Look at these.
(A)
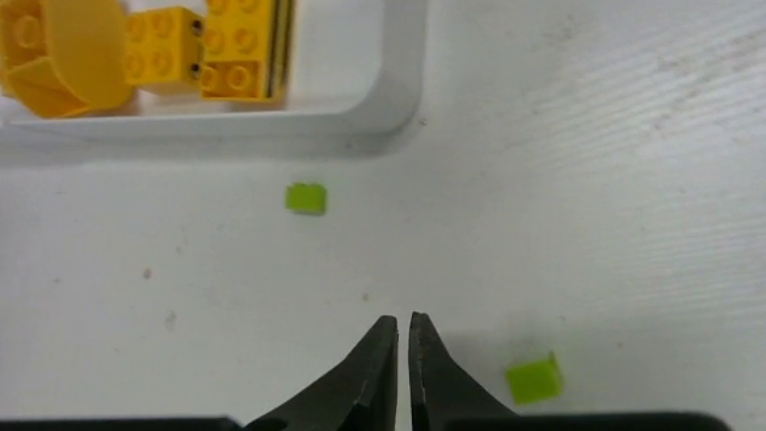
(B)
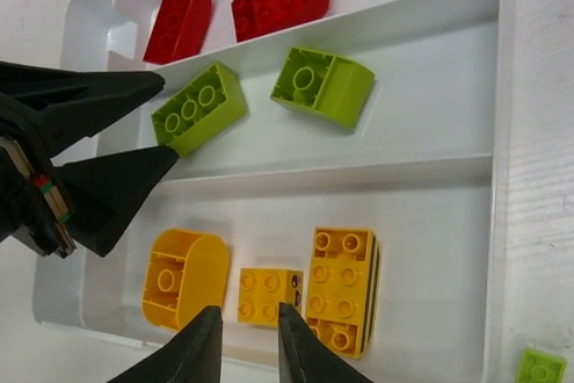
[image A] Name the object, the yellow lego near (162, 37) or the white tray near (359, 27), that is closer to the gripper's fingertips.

white tray

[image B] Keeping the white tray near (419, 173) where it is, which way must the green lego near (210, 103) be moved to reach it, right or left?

right

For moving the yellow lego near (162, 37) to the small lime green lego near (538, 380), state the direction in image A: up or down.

down

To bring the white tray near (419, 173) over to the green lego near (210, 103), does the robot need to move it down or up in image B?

up

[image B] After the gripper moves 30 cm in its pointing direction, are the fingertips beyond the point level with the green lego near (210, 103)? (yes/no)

Yes

